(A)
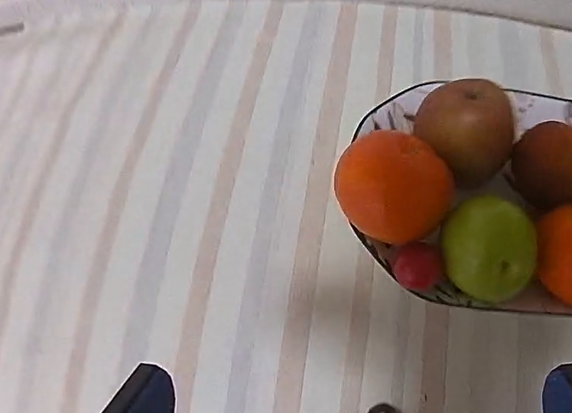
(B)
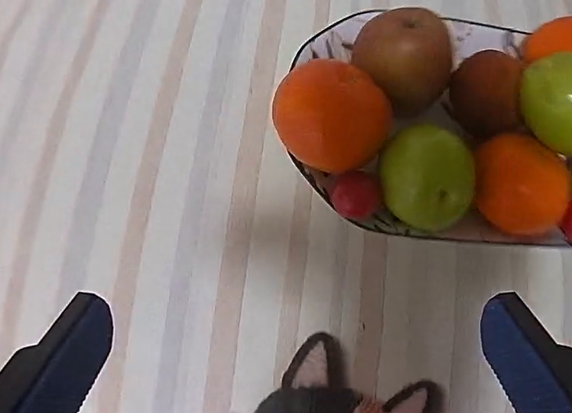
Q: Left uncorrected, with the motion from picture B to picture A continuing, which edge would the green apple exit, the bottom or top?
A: bottom
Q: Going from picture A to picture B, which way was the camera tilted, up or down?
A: down
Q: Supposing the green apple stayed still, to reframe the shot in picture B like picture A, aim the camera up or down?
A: up
